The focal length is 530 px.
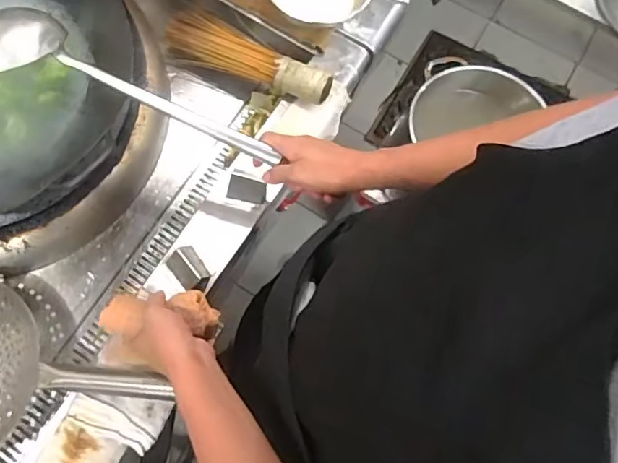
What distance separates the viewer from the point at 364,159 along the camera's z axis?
59.5 centimetres

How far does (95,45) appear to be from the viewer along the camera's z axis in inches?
26.71

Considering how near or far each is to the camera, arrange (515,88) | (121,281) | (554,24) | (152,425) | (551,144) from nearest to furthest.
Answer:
(551,144) → (152,425) → (121,281) → (515,88) → (554,24)

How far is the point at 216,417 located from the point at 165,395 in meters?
0.16

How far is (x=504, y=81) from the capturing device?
1.10m

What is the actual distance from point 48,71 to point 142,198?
0.24 m

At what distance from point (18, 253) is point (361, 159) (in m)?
0.47

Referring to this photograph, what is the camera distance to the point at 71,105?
0.67m

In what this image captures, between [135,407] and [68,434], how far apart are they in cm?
8.7

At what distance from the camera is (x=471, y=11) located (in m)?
1.87

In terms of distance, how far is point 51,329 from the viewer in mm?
742

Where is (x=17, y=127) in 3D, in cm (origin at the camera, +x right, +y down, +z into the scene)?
(-39.0, -13.7, 64.5)

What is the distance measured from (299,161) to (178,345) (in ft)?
0.79

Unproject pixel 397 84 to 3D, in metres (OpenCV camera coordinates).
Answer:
(0.276, -0.481, 1.747)

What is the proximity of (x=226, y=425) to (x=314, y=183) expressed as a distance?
26.7 centimetres

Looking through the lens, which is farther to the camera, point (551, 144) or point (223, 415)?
point (223, 415)

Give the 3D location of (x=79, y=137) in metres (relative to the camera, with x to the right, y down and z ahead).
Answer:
(-0.288, -0.117, 0.621)

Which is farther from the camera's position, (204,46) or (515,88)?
(515,88)

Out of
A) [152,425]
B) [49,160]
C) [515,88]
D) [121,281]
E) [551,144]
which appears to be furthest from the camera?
[515,88]

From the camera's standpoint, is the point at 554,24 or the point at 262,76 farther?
the point at 554,24

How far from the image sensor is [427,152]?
0.57m

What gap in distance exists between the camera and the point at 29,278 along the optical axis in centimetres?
74.4

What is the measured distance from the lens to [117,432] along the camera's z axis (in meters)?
0.67
